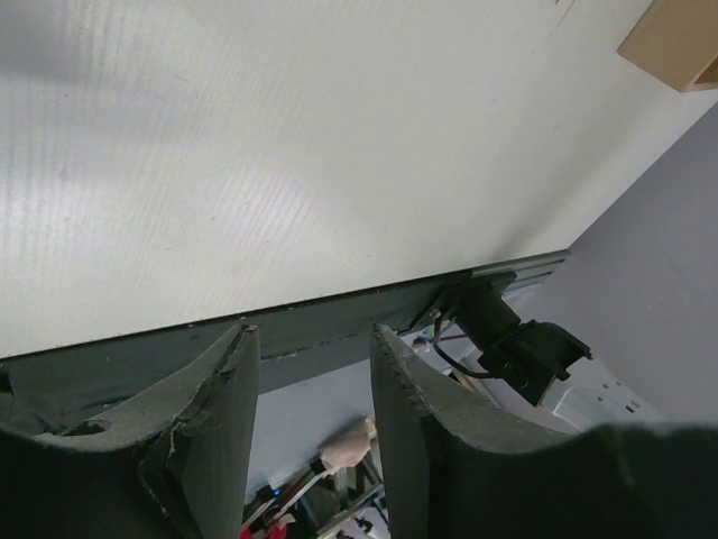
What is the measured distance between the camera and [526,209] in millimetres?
496

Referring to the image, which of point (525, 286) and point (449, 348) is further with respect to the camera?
point (525, 286)

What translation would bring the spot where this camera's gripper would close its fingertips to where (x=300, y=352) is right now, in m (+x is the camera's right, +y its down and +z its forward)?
(-0.039, 0.053, 0.277)

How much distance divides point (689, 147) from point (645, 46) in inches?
16.32

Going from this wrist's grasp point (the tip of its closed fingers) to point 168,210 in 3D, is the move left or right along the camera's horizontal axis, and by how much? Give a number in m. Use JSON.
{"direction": "left", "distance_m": 0.070}

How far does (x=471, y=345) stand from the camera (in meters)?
0.643

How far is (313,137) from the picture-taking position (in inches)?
9.08

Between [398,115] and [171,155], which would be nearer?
[171,155]

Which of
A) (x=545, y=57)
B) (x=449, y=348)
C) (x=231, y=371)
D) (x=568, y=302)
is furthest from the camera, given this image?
(x=568, y=302)

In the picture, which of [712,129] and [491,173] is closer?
[491,173]

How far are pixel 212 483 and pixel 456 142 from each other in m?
0.274

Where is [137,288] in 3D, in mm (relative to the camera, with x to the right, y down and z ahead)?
(-110, 9, 233)

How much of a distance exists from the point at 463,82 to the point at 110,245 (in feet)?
0.657

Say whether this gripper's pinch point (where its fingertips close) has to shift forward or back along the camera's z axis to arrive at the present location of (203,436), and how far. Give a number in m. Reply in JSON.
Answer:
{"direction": "back", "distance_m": 0.072}

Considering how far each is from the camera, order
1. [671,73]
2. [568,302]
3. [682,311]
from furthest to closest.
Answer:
[568,302], [682,311], [671,73]

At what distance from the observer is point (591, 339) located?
0.832 meters

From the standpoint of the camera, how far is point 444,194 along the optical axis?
36.2 centimetres

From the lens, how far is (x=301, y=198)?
260mm

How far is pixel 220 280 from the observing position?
271 millimetres

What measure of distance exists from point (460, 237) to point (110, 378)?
1.003 ft

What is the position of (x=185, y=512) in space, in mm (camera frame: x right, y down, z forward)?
(-25, 35, 68)

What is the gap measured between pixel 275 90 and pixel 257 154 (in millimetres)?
32

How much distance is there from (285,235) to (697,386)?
73.1cm

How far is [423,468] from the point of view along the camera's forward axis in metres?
0.074

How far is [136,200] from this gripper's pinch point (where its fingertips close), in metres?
0.102

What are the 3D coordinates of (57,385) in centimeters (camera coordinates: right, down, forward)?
(-16.6, 6.4, 25.3)

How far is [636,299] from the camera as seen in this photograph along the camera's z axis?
76.9 centimetres
